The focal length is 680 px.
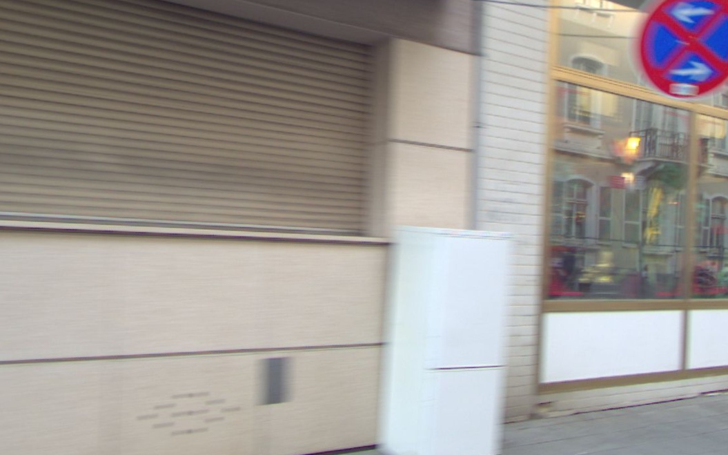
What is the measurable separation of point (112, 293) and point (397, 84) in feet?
7.64

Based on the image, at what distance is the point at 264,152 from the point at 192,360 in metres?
1.40

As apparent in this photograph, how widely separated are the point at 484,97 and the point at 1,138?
3.44m

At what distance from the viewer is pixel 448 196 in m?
4.98

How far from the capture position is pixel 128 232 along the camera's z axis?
3742mm

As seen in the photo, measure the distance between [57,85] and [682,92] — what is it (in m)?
3.45

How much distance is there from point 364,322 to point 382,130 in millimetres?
1292

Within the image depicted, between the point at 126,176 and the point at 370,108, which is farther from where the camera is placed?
the point at 370,108

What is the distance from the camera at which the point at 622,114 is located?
22.5 ft

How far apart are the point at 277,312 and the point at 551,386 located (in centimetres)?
275

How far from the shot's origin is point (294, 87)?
15.1 ft

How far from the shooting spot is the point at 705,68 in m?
3.79

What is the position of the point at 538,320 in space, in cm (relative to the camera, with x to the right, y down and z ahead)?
(144, 74, 567)

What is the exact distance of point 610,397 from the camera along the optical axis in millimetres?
6210

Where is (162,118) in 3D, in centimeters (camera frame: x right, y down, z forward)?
(-122, -63, 409)

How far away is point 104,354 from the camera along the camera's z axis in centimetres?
362

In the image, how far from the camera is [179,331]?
12.6ft

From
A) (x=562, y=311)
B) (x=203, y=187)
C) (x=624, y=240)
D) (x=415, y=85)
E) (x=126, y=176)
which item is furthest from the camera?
(x=624, y=240)

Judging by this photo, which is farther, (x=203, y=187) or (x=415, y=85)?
(x=415, y=85)

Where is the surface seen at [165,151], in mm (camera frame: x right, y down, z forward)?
(-1212, -443, 4123)

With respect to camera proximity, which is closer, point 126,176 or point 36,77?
point 36,77

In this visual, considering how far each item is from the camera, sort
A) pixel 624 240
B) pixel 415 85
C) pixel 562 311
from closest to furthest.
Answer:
pixel 415 85 → pixel 562 311 → pixel 624 240

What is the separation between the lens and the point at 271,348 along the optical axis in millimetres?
4198
